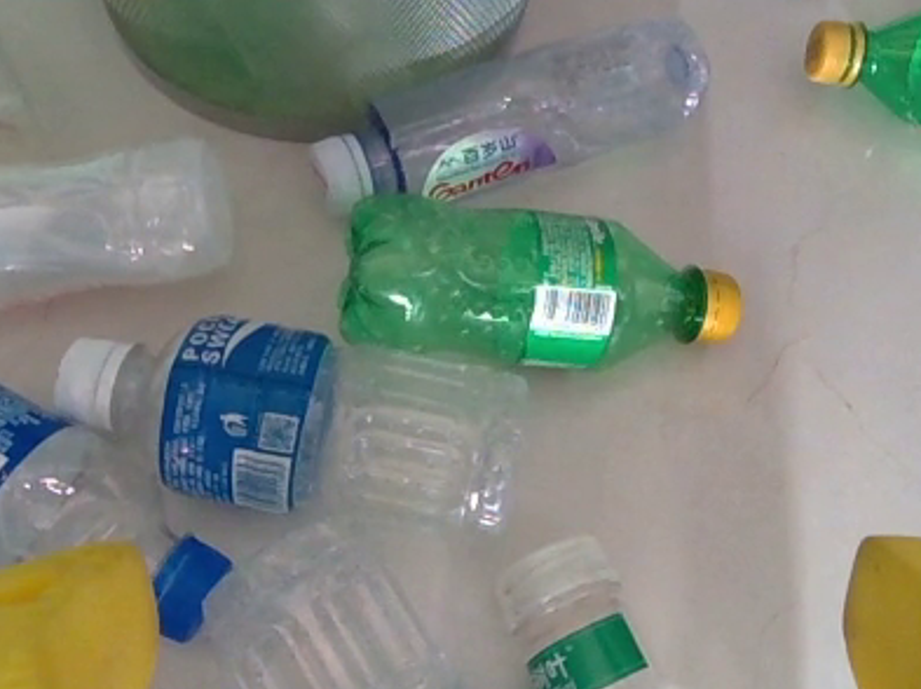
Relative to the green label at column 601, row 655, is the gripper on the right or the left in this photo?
left
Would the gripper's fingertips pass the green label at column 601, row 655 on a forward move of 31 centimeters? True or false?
True
